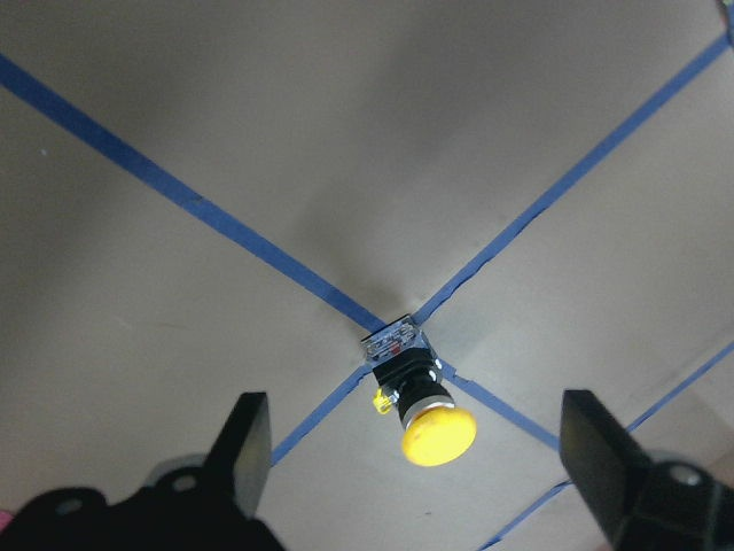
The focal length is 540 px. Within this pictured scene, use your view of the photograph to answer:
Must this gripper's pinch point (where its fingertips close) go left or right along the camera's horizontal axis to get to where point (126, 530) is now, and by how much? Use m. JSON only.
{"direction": "left", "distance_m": 0.056}

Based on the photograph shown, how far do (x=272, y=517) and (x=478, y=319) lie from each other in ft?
0.66

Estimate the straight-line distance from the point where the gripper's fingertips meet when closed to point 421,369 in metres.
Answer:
0.12

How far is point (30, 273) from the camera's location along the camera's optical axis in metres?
0.24

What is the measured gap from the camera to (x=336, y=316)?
294 millimetres

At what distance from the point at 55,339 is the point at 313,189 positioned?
143 millimetres

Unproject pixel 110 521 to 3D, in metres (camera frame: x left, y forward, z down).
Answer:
(0.048, 0.097, 0.045)

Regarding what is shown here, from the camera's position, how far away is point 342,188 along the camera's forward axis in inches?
10.00

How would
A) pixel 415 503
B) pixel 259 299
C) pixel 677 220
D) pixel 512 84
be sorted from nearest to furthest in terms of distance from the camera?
pixel 512 84 < pixel 259 299 < pixel 677 220 < pixel 415 503

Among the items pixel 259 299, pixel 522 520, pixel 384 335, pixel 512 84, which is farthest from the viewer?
pixel 522 520

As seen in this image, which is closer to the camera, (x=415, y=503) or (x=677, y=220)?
(x=677, y=220)

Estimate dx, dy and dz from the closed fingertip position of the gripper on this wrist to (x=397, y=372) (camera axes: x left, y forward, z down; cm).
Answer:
(0.0, 12.2, 1.3)

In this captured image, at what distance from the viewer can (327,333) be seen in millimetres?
299

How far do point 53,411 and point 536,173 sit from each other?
280 millimetres

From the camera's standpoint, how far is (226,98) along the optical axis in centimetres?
21.8

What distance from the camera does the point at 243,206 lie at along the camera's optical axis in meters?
0.24

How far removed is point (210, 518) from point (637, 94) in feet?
0.90

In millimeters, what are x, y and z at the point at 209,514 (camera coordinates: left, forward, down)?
(28, 89, 40)

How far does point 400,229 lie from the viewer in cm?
27.5

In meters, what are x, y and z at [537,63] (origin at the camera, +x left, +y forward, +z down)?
(-0.074, 0.246, -0.096)

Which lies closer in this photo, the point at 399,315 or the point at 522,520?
the point at 399,315

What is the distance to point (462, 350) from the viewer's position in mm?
335

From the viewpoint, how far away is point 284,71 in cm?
21.9

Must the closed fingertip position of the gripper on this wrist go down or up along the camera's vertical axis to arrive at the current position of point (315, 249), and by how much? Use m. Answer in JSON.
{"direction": "up", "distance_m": 0.051}

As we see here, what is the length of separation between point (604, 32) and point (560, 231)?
10.4 cm

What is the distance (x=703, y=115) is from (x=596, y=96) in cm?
7.2

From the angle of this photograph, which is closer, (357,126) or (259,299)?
(357,126)
